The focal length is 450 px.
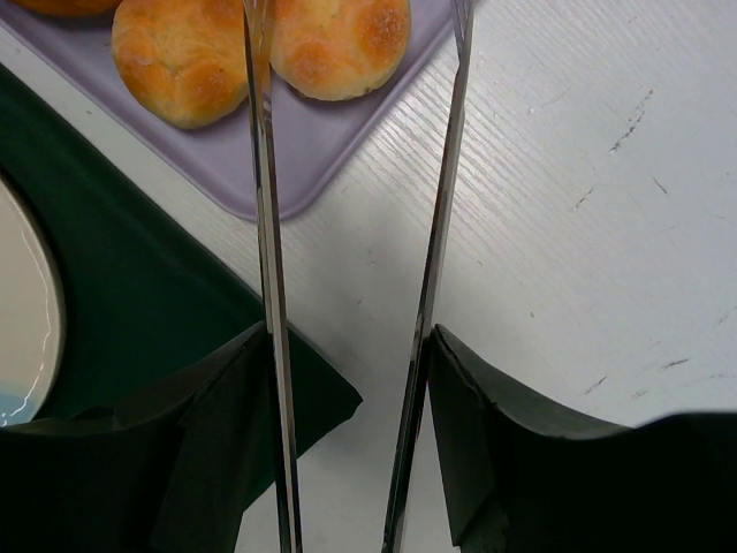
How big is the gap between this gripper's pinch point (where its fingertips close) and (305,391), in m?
0.099

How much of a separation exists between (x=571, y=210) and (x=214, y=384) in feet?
0.677

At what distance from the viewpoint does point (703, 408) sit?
0.255 meters

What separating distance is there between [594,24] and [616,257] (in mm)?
116

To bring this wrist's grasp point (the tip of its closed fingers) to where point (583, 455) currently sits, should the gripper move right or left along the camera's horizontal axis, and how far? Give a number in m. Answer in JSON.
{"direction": "right", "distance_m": 0.028}

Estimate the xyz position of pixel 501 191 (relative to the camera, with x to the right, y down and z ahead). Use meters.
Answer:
(0.069, -0.048, 0.234)

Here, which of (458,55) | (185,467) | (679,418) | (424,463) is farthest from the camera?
(424,463)

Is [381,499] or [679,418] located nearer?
[679,418]

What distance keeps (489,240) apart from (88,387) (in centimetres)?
24.0

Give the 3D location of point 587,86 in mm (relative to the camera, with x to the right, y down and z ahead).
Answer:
(109, -98, 222)

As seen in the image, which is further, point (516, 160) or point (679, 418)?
point (516, 160)

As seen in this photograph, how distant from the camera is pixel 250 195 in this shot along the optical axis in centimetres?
23.6

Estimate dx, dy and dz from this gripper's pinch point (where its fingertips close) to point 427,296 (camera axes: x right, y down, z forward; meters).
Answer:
(0.039, -0.009, 0.098)

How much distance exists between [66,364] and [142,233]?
0.093 meters

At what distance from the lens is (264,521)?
0.921 ft

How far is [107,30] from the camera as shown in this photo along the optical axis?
0.730ft

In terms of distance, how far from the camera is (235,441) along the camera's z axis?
107 millimetres

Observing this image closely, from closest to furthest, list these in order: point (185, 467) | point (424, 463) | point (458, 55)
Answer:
point (185, 467) < point (458, 55) < point (424, 463)

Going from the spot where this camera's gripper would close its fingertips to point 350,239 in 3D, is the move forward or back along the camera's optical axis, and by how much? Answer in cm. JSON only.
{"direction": "forward", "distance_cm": 9.3}

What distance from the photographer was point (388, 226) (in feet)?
0.789

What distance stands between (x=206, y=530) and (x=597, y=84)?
9.71 inches

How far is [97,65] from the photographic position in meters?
0.226

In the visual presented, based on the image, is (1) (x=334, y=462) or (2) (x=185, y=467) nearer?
(2) (x=185, y=467)

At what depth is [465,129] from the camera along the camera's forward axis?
229 mm

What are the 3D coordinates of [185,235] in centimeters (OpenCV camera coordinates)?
(-9.6, -2.5, 23.6)

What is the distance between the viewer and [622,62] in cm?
21.9

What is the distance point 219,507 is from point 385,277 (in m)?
0.164
